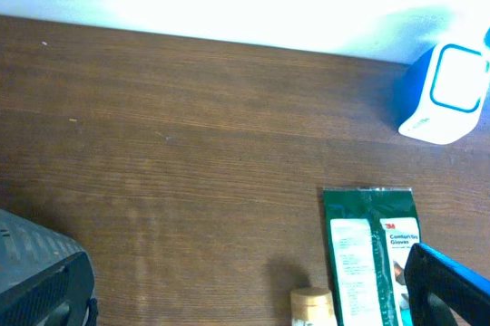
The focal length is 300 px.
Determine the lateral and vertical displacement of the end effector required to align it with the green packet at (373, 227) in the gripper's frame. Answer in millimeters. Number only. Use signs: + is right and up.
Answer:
[177, -180]
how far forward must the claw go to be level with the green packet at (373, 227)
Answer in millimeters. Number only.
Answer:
247
